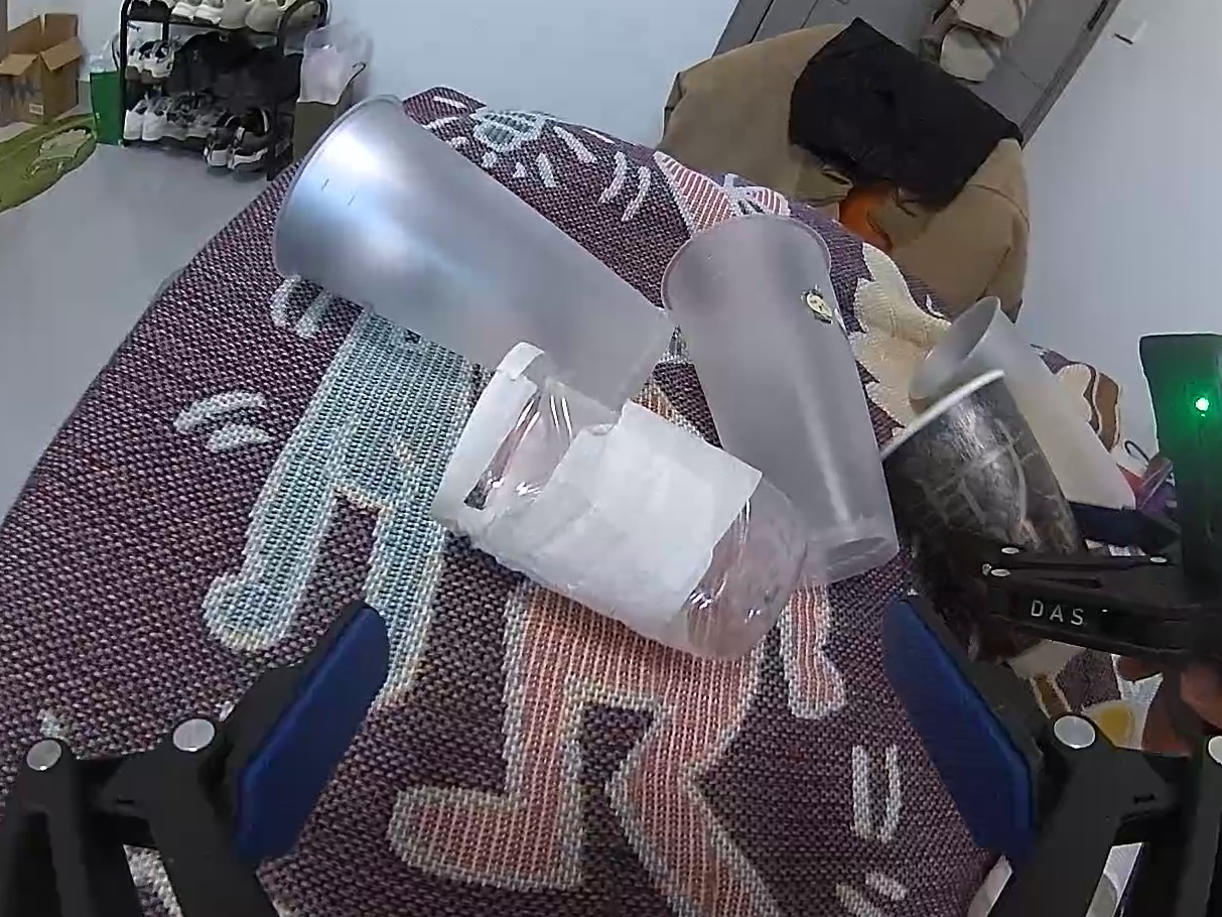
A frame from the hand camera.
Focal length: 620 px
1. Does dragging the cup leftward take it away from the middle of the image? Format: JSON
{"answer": "yes"}
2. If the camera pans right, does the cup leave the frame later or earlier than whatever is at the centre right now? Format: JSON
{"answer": "earlier"}
